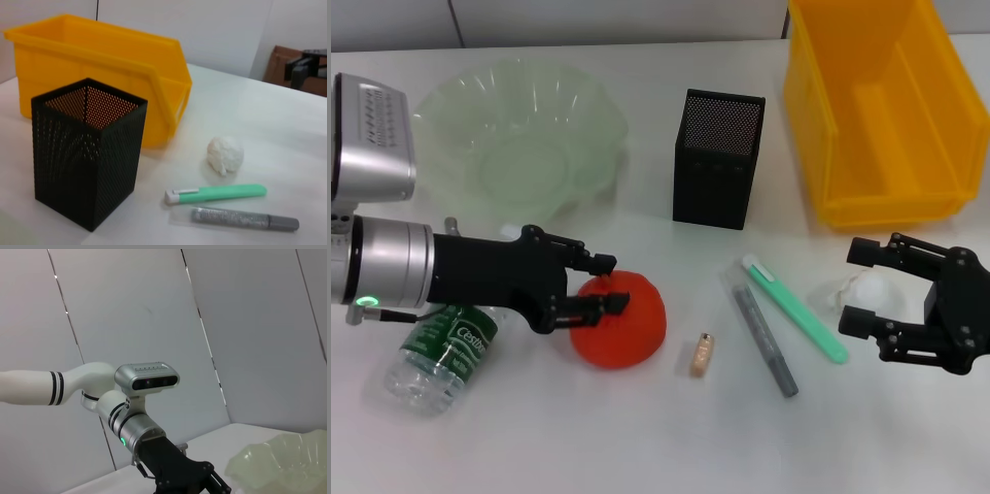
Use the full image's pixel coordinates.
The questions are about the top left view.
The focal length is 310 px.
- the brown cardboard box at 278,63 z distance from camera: 98 in
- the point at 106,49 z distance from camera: 19 in
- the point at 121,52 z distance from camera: 19 in
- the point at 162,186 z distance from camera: 14 in
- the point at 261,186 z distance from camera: 15 in
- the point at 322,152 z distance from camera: 19 in
